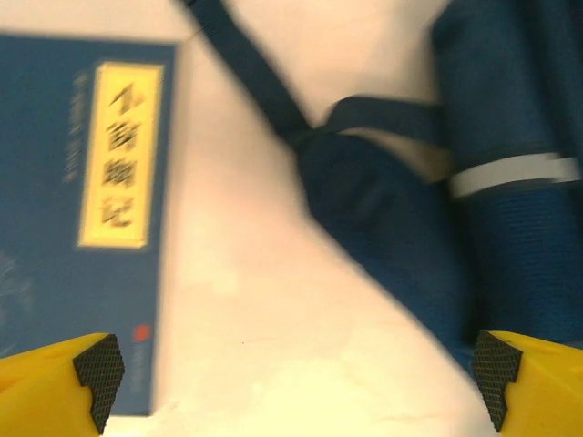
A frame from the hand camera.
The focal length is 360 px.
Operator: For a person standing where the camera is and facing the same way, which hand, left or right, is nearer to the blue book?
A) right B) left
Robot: B
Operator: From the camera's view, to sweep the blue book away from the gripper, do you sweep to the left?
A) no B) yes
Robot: B
